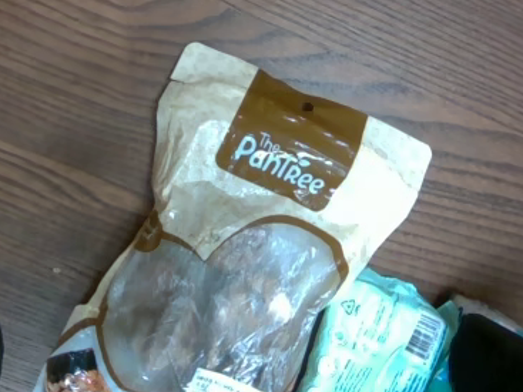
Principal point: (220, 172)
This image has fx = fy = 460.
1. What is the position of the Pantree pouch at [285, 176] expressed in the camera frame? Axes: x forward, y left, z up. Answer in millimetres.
[251, -36, -2]
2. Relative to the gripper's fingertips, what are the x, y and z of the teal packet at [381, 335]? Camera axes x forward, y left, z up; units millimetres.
[175, -96, -62]
